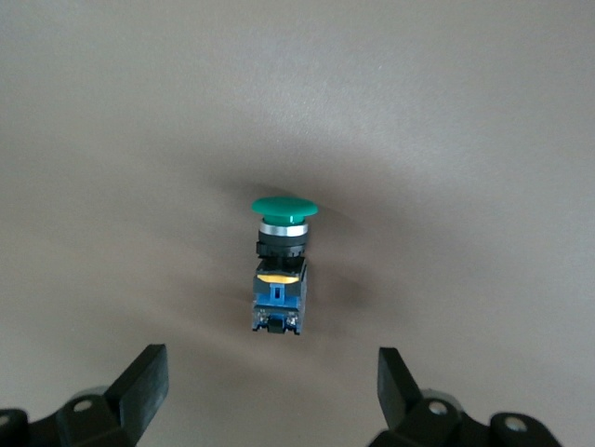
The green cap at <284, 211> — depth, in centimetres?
~20 cm
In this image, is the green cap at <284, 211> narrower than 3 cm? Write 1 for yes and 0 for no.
1
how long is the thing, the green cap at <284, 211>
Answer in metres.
~0.04 m
